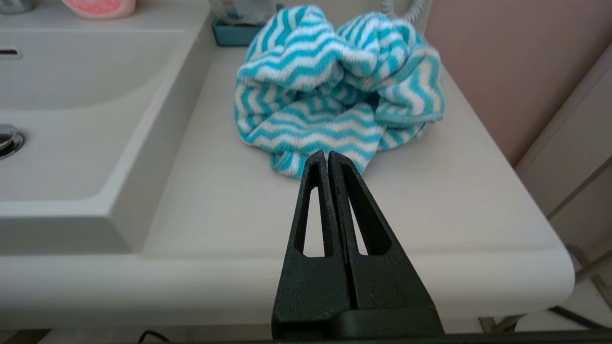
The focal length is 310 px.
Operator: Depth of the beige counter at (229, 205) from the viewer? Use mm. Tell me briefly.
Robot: The camera is separated from the beige counter at (229, 205) by 313mm.
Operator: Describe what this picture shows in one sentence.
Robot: A black gripper points toward a crumpled teal and white zigzag-patterned towel on a white counter beside a sink.
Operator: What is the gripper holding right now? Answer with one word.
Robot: Nothing
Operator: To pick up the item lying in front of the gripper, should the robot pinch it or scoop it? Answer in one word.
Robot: Pinch
